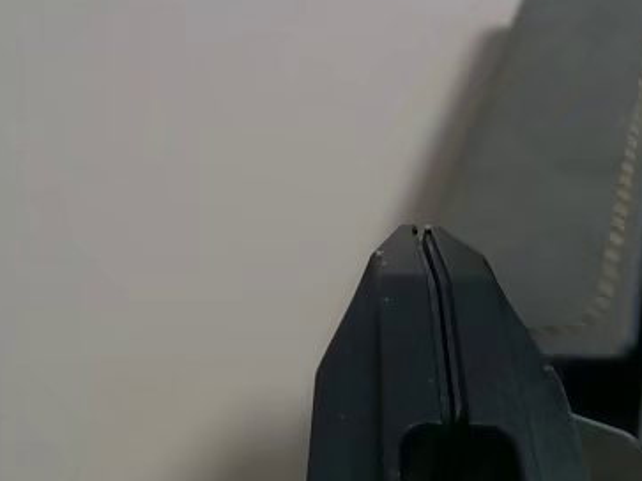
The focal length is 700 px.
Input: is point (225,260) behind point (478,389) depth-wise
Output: Yes
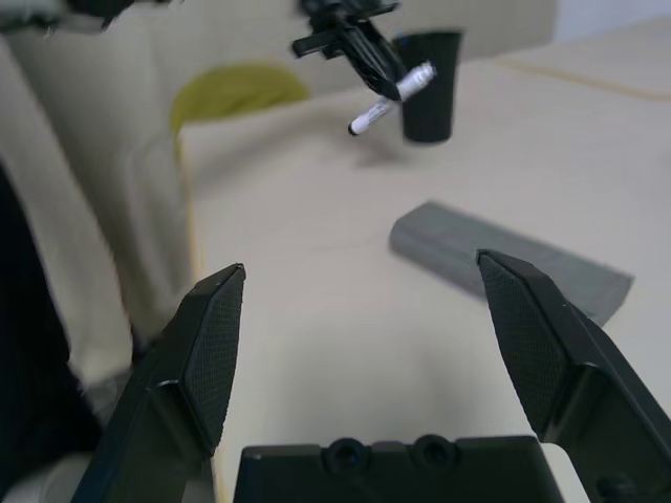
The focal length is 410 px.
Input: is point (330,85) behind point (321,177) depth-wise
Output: Yes
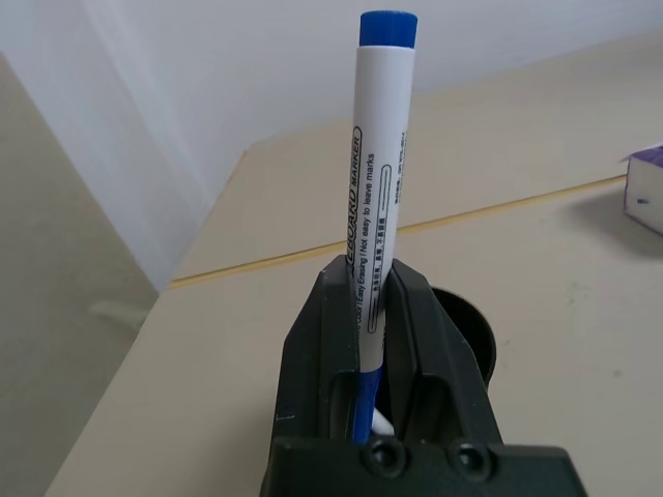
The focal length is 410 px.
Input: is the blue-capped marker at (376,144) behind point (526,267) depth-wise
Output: No
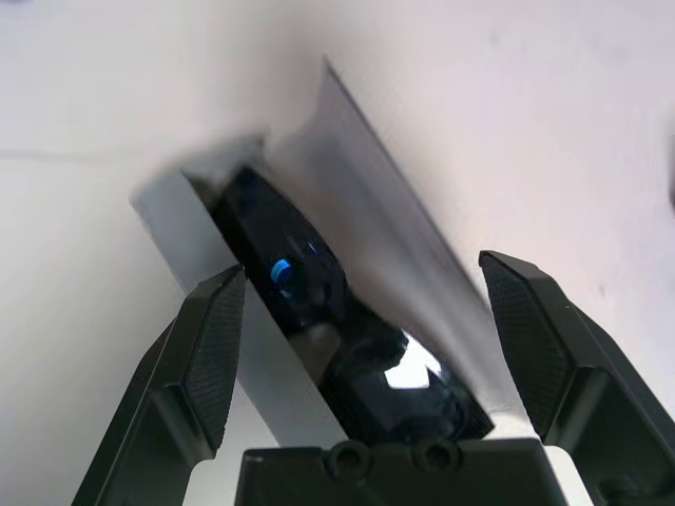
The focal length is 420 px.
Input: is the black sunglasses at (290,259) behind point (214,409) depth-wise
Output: Yes
